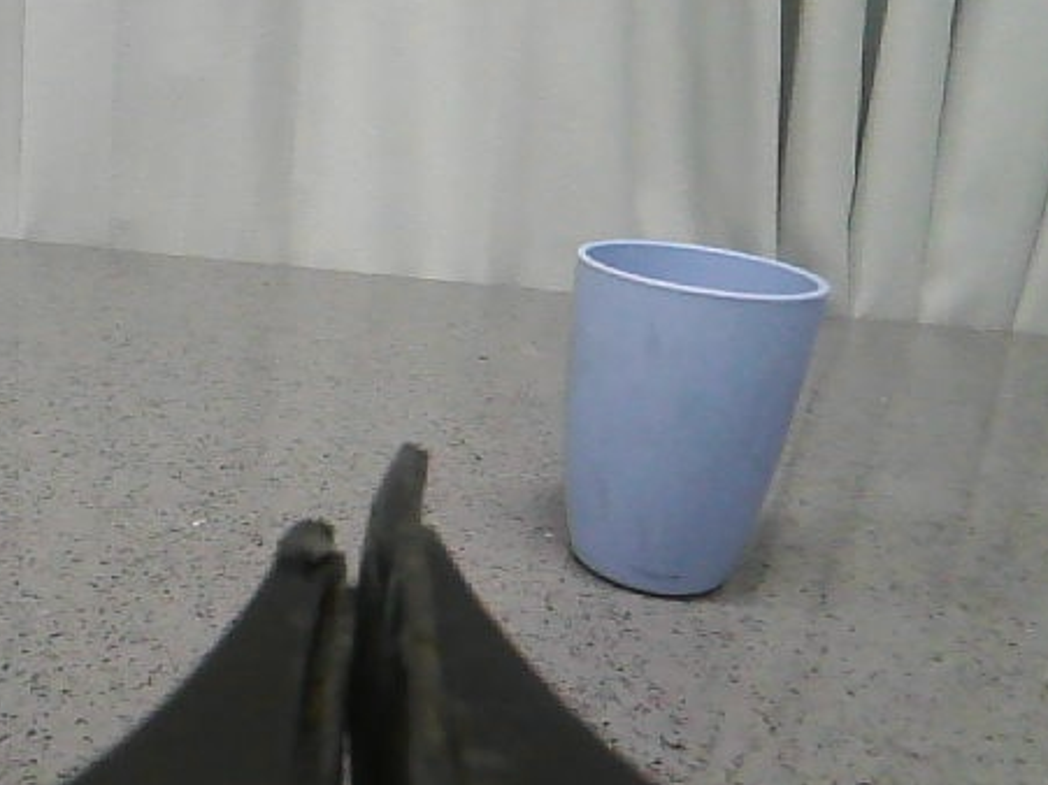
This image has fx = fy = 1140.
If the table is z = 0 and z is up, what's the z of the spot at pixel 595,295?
3.8 inches.
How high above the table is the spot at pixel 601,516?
1.0 inches.
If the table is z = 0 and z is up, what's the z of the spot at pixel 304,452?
0.0 inches.
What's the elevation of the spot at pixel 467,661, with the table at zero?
4.9 inches.
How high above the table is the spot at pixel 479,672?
4.9 inches.
